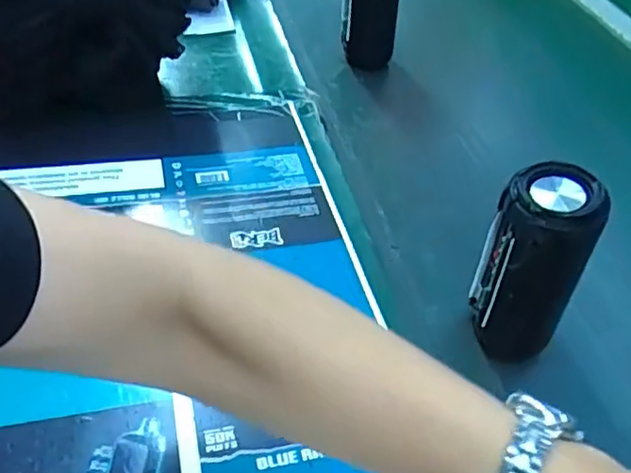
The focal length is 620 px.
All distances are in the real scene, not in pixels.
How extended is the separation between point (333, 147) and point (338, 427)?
1.232 ft

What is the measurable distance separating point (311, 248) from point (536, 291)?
0.18 metres

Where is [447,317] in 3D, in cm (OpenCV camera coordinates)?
(10.6, 6.5, 49.8)

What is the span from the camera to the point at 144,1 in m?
0.53

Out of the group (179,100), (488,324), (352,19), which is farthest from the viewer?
(352,19)

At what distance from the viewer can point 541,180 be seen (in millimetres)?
390

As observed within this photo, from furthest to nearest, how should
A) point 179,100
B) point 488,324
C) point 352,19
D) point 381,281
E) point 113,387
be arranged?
1. point 352,19
2. point 179,100
3. point 381,281
4. point 488,324
5. point 113,387

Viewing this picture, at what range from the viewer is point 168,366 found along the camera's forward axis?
0.29 meters

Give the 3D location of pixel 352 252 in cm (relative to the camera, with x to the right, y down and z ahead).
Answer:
(3.1, 1.4, 52.4)

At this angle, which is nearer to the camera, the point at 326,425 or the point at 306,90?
the point at 326,425

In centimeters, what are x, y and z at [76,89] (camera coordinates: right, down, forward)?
(-21.6, -13.4, 56.4)

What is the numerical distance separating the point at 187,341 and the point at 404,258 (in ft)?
0.94

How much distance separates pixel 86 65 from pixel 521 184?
373mm

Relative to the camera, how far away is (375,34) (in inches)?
28.34

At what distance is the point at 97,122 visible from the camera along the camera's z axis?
0.60 m

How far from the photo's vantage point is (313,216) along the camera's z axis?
0.54 metres

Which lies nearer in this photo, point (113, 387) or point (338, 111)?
point (113, 387)

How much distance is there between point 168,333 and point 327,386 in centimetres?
7.4

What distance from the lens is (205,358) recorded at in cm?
28.1

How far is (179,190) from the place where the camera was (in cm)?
55.0

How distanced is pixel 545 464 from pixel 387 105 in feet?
1.75

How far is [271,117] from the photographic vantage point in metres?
0.62

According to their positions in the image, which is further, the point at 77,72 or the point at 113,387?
the point at 77,72
